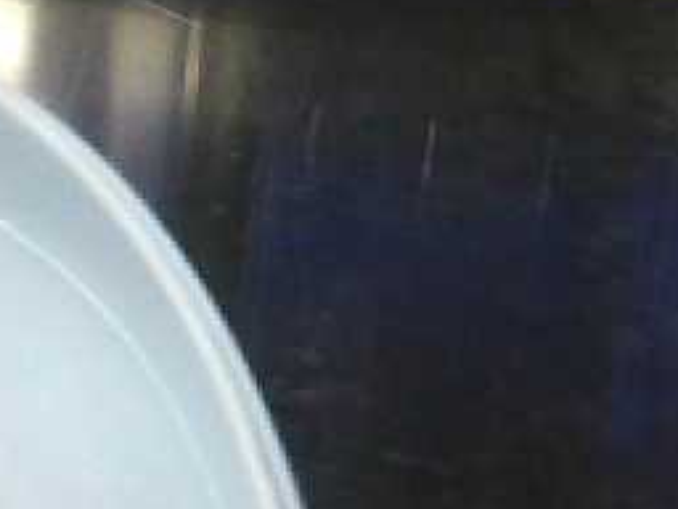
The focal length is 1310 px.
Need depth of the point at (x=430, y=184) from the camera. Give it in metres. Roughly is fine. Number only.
0.48
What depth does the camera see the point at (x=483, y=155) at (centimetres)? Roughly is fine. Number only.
49
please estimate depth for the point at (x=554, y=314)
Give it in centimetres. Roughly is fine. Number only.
44
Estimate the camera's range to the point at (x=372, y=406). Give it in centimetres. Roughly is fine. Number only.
41
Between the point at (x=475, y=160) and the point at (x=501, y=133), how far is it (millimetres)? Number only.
19
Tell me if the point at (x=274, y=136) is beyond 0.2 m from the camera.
yes
